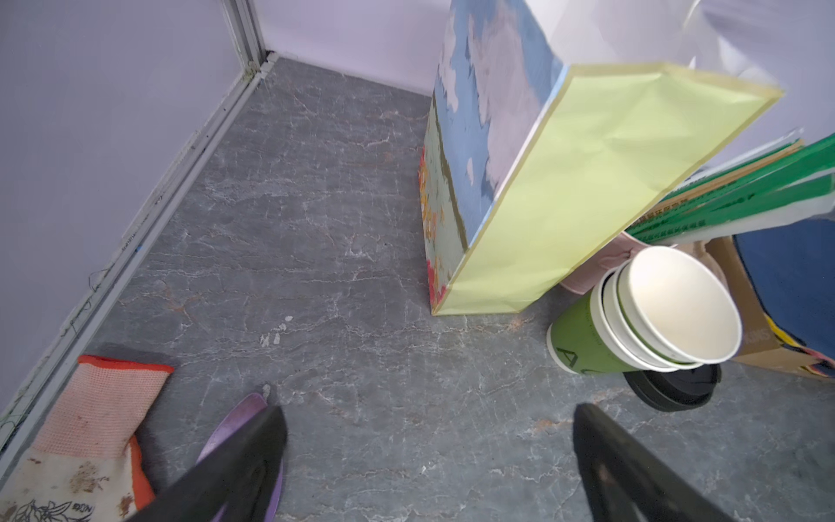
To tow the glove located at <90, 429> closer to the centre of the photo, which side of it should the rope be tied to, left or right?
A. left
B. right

B.

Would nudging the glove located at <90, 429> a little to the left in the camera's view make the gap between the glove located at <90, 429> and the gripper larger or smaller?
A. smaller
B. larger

B.

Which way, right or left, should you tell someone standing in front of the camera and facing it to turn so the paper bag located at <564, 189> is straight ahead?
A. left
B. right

A.

